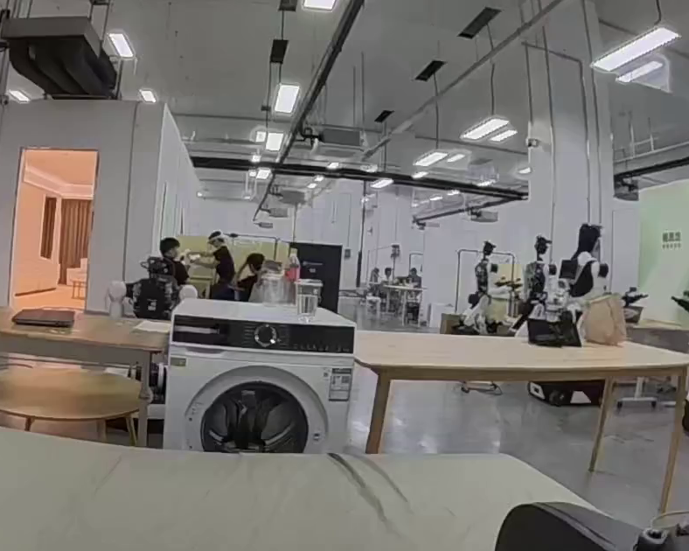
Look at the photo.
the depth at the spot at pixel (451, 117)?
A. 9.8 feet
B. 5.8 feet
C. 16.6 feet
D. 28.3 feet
D
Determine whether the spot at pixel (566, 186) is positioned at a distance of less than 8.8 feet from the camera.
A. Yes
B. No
B
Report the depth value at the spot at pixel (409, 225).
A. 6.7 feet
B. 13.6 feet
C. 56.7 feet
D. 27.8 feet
D
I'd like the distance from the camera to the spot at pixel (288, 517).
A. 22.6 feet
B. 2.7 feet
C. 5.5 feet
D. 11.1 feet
B
